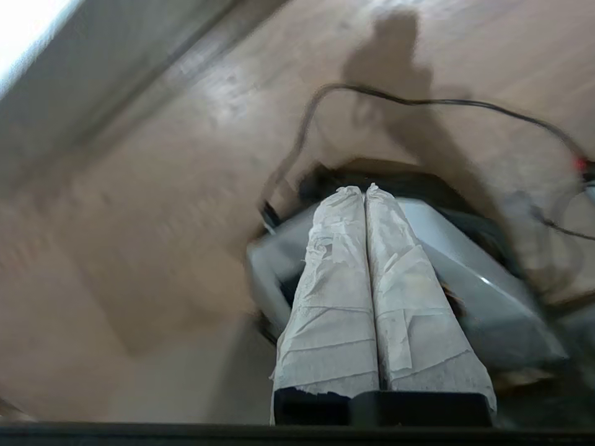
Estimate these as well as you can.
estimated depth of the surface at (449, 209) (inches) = 27.6
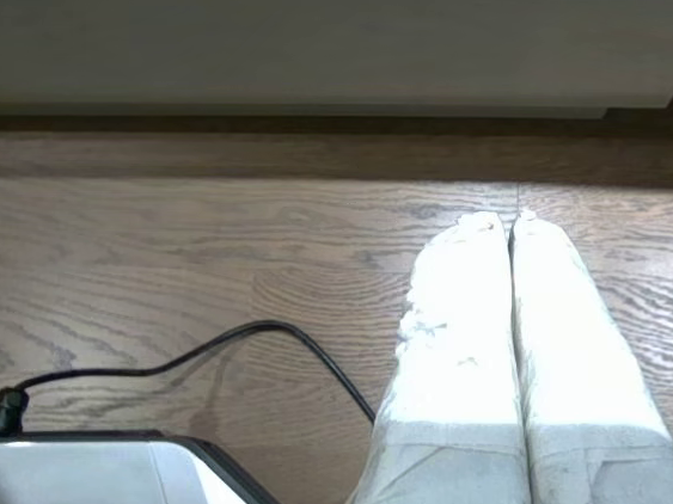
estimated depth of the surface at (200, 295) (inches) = 35.8
